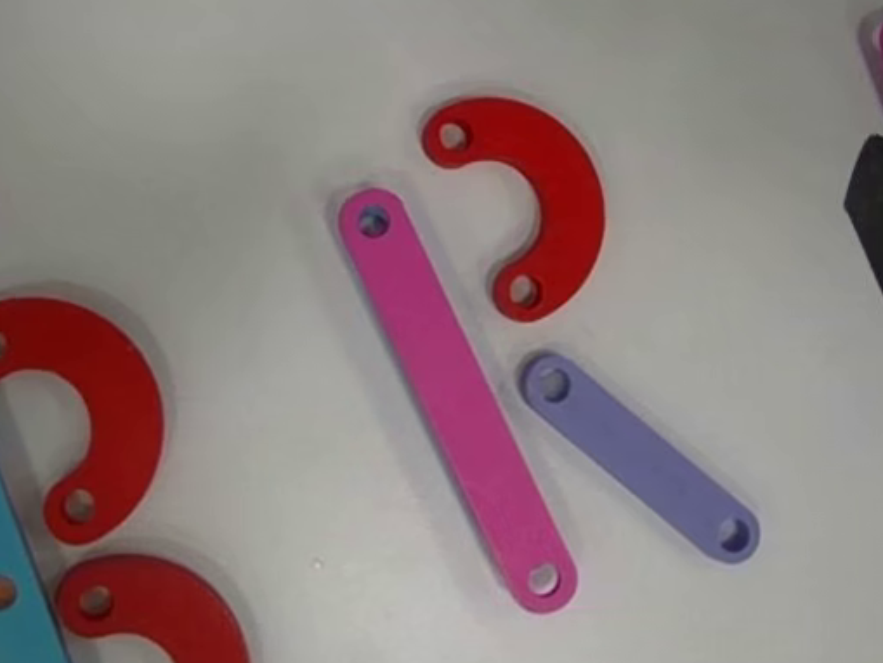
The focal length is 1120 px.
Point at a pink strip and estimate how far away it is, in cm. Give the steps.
Location: (384, 245)
Endpoints: (357, 193), (555, 608)
Apparent size = sqrt((555 - 357)**2 + (608 - 193)**2) = 460 px
Actual size ~ 13.2 cm
Depth = focal length * actual size / apparent size = 1120 * 13.2 / 460 = 32.1 cm
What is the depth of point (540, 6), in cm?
34.9
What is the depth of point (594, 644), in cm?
33.1
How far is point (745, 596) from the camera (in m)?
0.338
